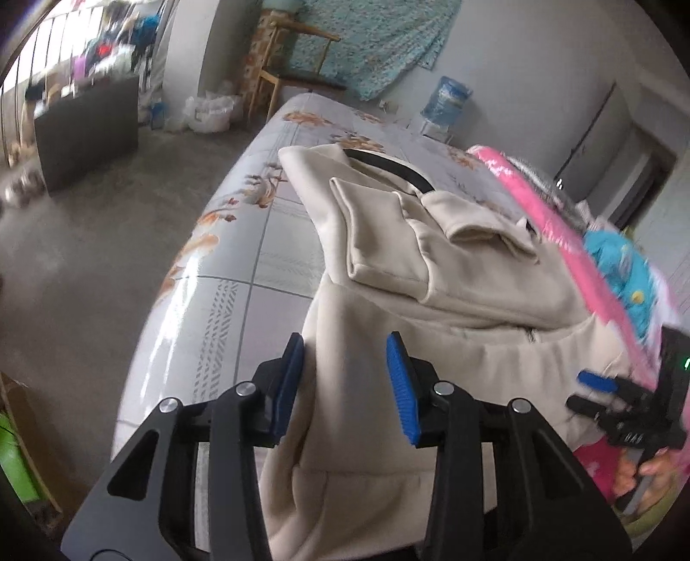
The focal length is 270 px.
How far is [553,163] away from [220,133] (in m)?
2.872

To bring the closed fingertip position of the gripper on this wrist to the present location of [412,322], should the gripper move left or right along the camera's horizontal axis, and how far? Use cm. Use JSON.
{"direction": "right", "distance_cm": 4.2}

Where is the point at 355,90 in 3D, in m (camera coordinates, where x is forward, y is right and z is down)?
(1.603, 0.067, -1.356)

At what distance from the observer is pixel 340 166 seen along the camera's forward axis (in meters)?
0.247

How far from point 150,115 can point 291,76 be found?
875 millimetres

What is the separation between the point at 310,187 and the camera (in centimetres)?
21.1

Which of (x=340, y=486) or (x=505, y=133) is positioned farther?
(x=505, y=133)

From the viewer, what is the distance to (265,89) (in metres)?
1.328

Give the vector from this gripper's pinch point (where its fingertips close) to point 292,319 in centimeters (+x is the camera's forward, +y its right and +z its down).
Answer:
(2.4, -3.2, -0.9)

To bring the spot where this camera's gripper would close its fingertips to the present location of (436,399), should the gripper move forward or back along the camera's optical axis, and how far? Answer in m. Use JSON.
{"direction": "back", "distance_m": 0.058}

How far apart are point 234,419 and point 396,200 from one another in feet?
0.758

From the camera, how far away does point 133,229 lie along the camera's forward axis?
671 millimetres

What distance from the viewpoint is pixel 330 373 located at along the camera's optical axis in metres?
0.106

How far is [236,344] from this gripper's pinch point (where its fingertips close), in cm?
6.0

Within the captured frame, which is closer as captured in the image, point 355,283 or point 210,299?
point 210,299

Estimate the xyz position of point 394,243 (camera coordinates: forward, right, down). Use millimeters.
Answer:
(206, 37, -26)

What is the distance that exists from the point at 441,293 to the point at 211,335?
159mm

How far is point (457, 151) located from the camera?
0.689m

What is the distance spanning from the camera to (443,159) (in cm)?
55.6

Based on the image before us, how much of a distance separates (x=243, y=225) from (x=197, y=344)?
10.0 cm

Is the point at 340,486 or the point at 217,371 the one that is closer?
the point at 340,486

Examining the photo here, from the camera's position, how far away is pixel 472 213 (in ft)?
0.923

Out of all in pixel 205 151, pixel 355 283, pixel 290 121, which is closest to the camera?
pixel 355 283

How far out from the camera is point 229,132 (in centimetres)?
125.8

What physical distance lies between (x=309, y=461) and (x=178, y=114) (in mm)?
1769

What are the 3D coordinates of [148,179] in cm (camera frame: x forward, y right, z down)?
(82.5, -82.4, -40.4)

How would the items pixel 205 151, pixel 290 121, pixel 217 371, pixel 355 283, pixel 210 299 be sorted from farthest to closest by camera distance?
pixel 205 151 > pixel 290 121 > pixel 355 283 > pixel 210 299 > pixel 217 371
